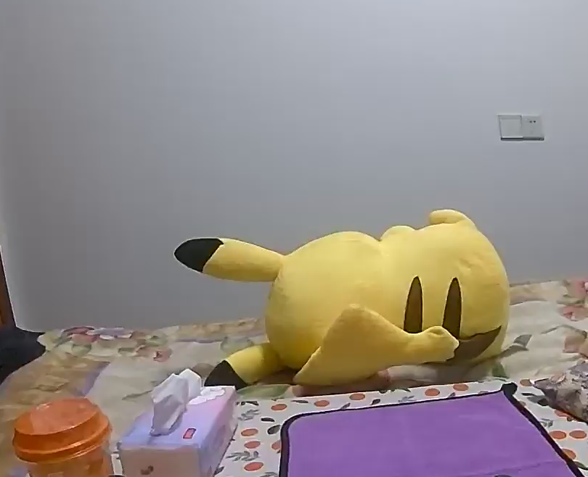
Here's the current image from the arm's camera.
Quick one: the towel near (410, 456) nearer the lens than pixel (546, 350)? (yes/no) yes
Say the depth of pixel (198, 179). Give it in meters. Its depth is about 1.88 metres.
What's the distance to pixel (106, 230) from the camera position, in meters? Depth: 1.91 metres.
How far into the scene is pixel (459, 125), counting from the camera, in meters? 1.82 metres or so.
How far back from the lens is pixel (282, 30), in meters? Looks like 1.81 metres.
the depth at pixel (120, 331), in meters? 1.11 metres from the camera.
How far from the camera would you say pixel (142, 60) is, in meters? 1.84 metres or so.
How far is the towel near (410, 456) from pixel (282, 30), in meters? About 1.62 metres, straight-line.
